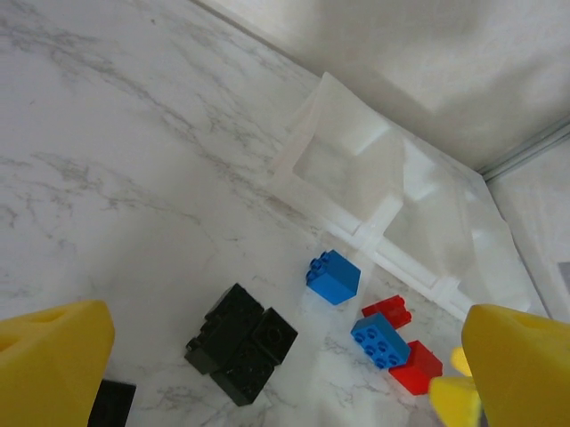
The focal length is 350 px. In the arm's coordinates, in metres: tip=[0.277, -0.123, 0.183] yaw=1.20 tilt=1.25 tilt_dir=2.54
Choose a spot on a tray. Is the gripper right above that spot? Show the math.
Tray: at (374, 178)
Where the gripper would land: (132, 397)
Offset right in the image ≈ 0.195 m
Offset up in the image ≈ 0.244 m
Image right, in the arm's axes = (cos(yaw), sin(yaw)) = (cos(1.20), sin(1.20)) = (0.362, 0.932)
Image up, in the arm's axes = (-sin(yaw), cos(yaw)) = (-0.932, 0.362)
Move = offset right × image right + offset up × image up = 0.195 × (0.362, 0.932) + 0.244 × (-0.932, 0.362) = (-0.157, 0.270) m
Goal = tip + move = (0.277, -0.123) + (-0.157, 0.270) = (0.120, 0.147) m
Length of the move = √((-0.157)² + 0.270²) = 0.312 m
Lined up (within 0.02 m)? 0.312 ≥ 0.02, so no
